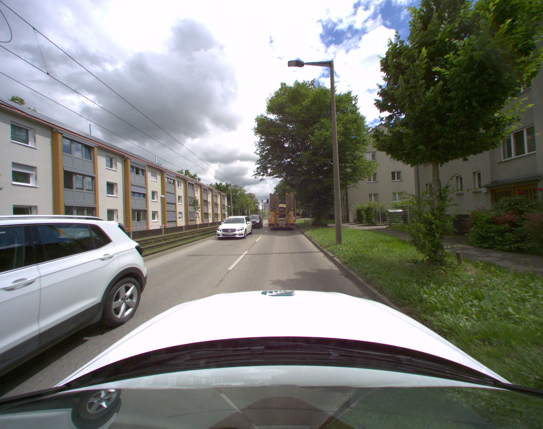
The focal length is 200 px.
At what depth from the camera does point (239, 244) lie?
10.5 m

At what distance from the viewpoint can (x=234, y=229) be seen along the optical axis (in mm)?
12858

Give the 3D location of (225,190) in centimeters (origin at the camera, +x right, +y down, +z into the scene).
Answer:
(-1589, -733, 6474)

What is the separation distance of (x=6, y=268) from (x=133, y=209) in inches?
957

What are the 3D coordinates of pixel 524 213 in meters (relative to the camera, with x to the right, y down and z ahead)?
(7.21, 0.02, 5.88)

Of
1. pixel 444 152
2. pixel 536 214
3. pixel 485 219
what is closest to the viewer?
pixel 444 152

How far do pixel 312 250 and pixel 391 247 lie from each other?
2891mm

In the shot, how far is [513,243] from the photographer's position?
20.6 ft

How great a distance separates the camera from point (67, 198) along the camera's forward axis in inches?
612

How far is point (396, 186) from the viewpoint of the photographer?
81.8 ft

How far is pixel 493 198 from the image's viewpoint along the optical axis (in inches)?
389

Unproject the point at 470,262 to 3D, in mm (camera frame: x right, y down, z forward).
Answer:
(4436, 1112, 4617)

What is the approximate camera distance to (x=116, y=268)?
2.79 metres

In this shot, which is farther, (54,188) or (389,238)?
(54,188)

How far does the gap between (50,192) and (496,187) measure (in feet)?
89.8

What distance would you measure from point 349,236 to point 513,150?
816 cm

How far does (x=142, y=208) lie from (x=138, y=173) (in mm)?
4402

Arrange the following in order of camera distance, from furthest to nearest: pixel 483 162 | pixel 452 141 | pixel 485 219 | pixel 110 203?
1. pixel 110 203
2. pixel 483 162
3. pixel 485 219
4. pixel 452 141

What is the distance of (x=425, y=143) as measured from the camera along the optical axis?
162 inches

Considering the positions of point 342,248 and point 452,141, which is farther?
point 342,248

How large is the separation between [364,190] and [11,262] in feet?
89.8

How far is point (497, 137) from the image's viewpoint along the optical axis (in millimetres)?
4349

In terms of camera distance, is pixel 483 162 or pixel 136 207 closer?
pixel 483 162
